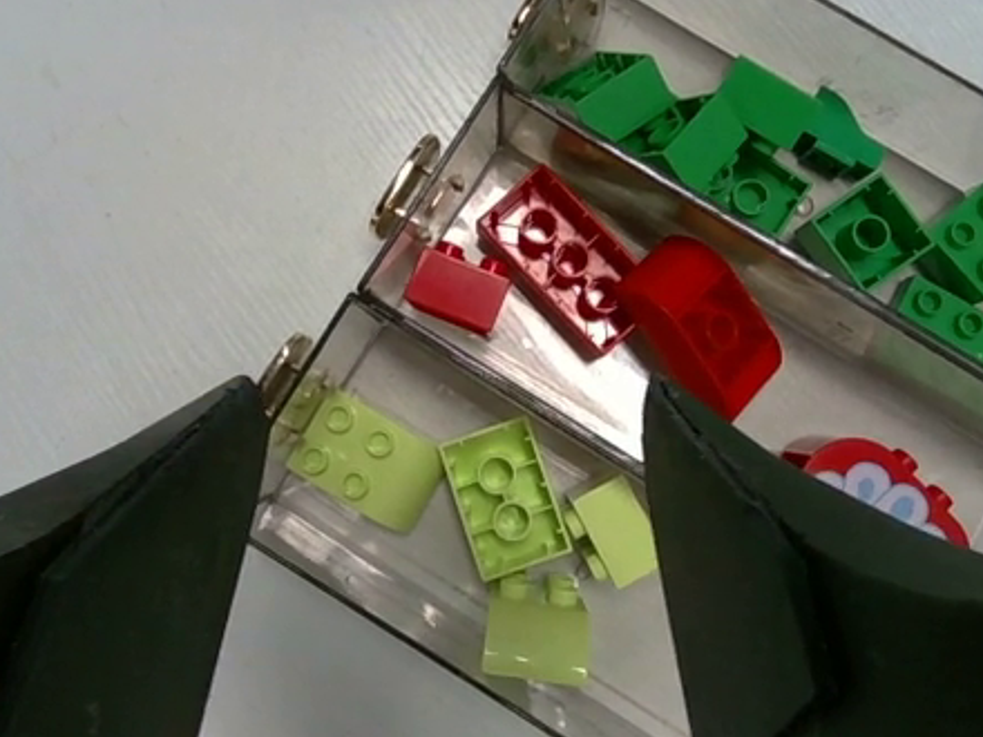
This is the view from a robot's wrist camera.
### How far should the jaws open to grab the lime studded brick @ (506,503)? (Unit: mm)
31 mm

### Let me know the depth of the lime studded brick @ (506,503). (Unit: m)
0.290 m

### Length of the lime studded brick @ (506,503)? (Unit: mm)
47 mm

